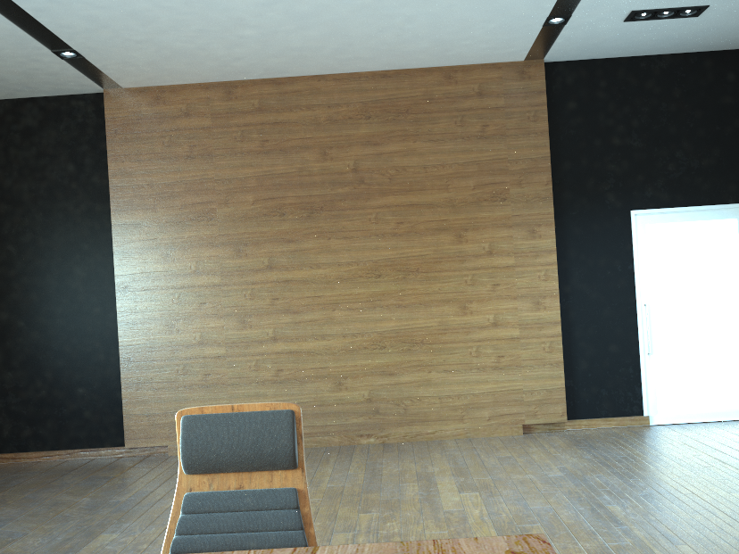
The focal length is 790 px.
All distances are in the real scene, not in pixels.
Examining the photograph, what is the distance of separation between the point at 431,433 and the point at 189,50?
4.24 metres

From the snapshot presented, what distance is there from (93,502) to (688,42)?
675cm

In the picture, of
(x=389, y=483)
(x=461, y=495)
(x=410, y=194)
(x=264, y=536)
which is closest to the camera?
(x=264, y=536)

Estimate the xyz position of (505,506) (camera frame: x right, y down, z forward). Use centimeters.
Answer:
(91, 153, 521)

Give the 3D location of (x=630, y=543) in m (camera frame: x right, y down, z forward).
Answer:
(1.43, 1.46, 4.29)

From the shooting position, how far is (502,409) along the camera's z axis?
782 cm

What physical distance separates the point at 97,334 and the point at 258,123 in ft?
8.84

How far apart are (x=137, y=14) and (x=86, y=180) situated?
2505mm

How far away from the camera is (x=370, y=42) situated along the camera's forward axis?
23.2 feet

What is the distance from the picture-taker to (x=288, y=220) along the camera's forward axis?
26.0 feet

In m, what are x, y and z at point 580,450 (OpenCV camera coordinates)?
(1.84, 1.52, 6.84)

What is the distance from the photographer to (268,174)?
26.1ft

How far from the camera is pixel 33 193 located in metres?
8.12

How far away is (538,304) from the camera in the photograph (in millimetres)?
7840

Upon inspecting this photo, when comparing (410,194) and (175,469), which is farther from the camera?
(410,194)

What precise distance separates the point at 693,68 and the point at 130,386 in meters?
6.49

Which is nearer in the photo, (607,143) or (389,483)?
(389,483)

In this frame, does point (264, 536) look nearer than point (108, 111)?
Yes

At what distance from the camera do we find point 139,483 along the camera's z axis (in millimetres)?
6681

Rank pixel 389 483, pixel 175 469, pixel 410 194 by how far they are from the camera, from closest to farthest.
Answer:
1. pixel 389 483
2. pixel 175 469
3. pixel 410 194

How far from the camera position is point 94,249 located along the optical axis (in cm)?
809

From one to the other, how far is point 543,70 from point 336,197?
2.43 meters

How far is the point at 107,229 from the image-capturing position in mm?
8081
